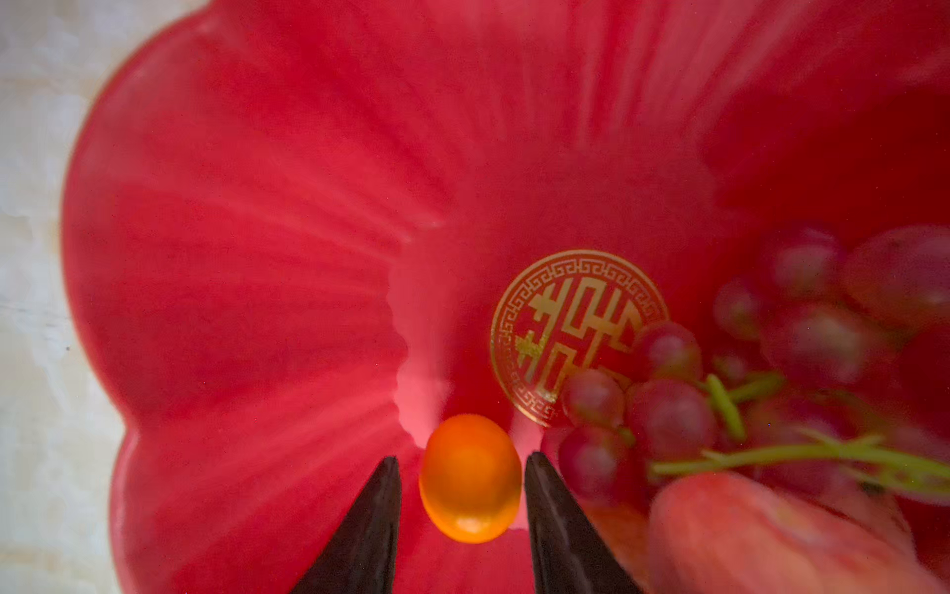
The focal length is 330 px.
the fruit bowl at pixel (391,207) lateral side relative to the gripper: left
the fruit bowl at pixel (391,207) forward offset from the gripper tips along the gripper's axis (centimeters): 4.2
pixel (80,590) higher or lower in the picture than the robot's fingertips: lower
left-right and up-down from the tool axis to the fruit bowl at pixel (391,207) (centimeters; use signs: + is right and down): [-2.1, -6.0]
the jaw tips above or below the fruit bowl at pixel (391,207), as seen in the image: below
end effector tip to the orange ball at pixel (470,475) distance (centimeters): 0.6
